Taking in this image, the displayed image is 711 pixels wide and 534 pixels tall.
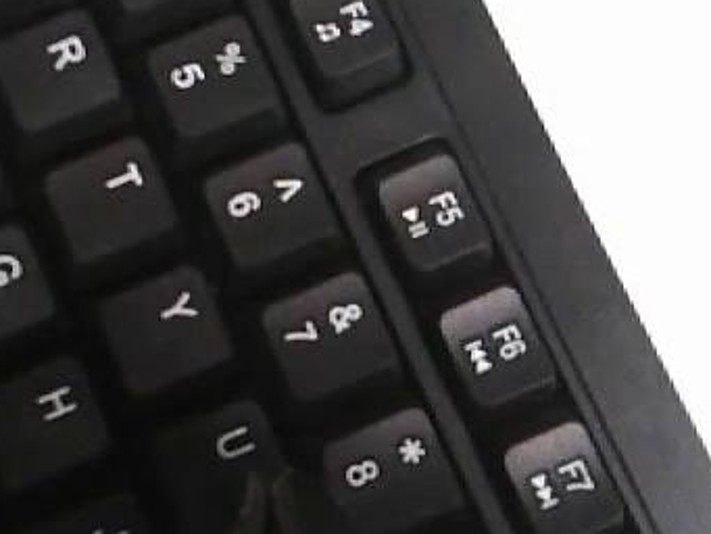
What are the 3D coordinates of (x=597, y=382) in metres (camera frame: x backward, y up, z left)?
(-0.136, -0.015, -0.031)

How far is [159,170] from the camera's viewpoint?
0.14m

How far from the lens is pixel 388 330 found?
0.443ft

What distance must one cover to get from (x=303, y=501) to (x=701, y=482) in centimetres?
5.8

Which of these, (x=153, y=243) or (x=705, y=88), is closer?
(x=153, y=243)

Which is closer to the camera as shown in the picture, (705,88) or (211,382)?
(211,382)

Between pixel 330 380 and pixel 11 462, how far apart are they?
0.04 meters

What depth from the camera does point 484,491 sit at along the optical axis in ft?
0.43

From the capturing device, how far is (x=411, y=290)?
13.6 centimetres

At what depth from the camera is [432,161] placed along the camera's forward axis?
13.7 cm

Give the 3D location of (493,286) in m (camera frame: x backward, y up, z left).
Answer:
(-0.137, -0.003, -0.018)

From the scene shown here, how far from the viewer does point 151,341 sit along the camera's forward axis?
13.0cm

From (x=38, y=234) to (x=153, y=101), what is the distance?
0.93 inches

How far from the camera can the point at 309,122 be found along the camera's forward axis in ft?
0.46

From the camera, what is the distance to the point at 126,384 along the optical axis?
128mm

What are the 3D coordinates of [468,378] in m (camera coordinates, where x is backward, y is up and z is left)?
(-0.132, -0.014, -0.014)

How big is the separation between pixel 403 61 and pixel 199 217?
3.5 cm

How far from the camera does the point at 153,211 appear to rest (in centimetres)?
13.4

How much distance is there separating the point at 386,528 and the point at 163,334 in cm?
3.7

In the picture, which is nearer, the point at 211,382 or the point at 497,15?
the point at 211,382

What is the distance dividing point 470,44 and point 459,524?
0.06 metres
